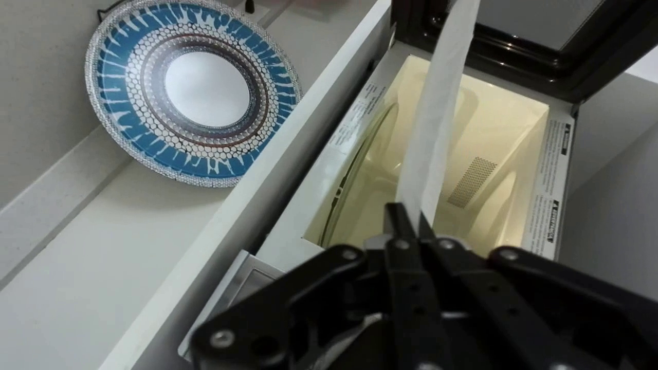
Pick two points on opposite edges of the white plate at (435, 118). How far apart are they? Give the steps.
Actual size ≈ 1.8 cm
Edges: (415, 110), (453, 118)
Size in the image = √((453 - 415)² + (118 - 110)²) = 39 px
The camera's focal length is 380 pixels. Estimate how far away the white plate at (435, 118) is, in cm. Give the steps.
Distance = focal length · actual size / size in the image = 380 · 1.8 / 39 = 17.5 cm
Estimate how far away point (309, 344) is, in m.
0.105
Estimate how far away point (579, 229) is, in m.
0.620
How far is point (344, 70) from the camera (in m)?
0.425
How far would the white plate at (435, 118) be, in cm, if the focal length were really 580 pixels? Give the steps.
Distance = focal length · actual size / size in the image = 580 · 1.8 / 39 = 26.8 cm
